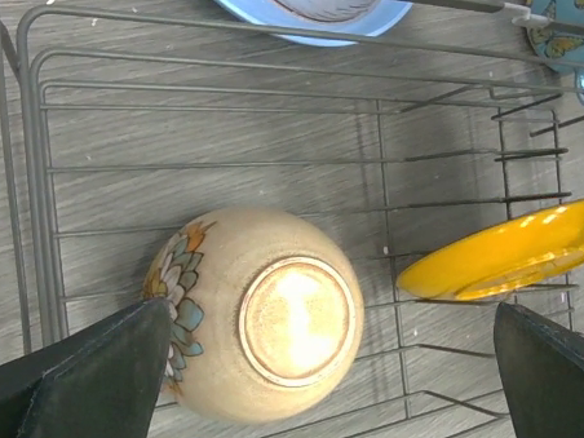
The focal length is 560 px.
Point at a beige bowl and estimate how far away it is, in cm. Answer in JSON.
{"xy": [250, 271], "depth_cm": 24.3}
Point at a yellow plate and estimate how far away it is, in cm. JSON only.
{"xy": [527, 250], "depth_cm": 28.3}
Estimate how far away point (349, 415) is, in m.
0.36
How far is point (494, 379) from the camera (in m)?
0.43
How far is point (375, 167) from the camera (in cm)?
38.0
